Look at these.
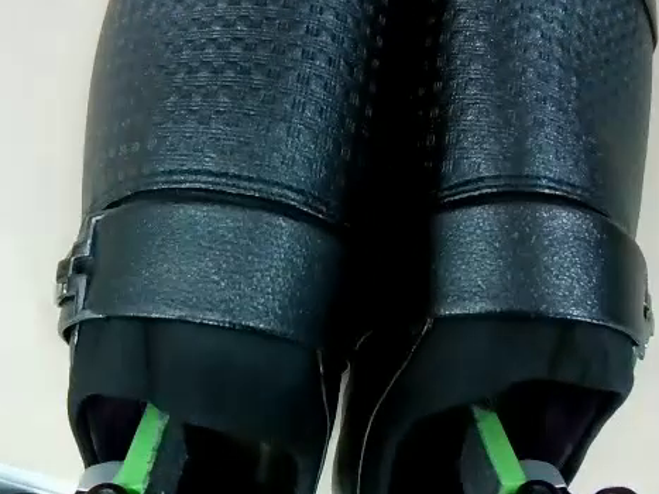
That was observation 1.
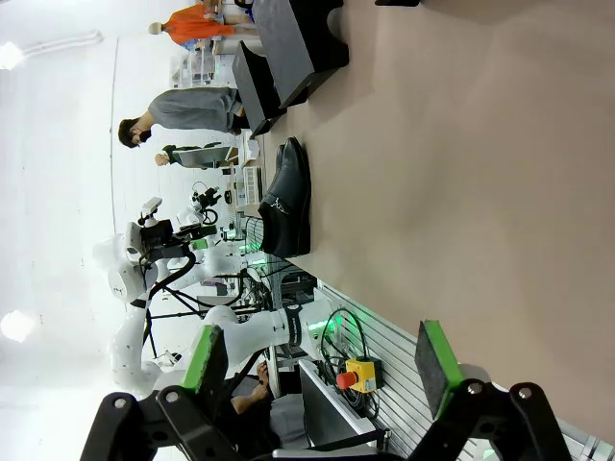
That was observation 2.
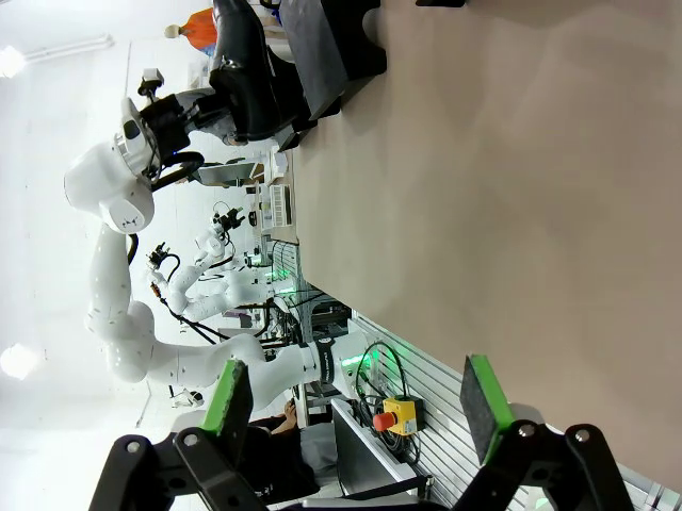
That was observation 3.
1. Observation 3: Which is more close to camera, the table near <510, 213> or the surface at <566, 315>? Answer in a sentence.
When the table near <510, 213> and the surface at <566, 315> are compared by distance to the camera, the closer is the surface at <566, 315>.
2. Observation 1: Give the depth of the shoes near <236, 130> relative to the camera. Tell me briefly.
The shoes near <236, 130> sit 0.104 meters from the camera.
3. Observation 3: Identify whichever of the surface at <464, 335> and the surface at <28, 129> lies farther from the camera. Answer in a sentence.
Of the surface at <464, 335> and the surface at <28, 129>, the one farther from the camera is the surface at <28, 129>.
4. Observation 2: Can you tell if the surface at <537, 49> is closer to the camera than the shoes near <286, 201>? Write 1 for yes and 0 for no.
1
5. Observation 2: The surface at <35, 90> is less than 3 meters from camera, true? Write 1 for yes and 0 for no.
0
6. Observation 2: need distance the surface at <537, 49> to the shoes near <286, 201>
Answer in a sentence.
The estimated distance from the shoes near <286, 201> to the surface at <537, 49> is 0.599 meters.
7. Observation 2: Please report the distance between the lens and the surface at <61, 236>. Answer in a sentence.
In camera coordinates, the surface at <61, 236> has a depth of 4.495 meters.
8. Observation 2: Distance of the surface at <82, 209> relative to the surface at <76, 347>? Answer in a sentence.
The surface at <76, 347> and the surface at <82, 209> are 2.219 meters apart.
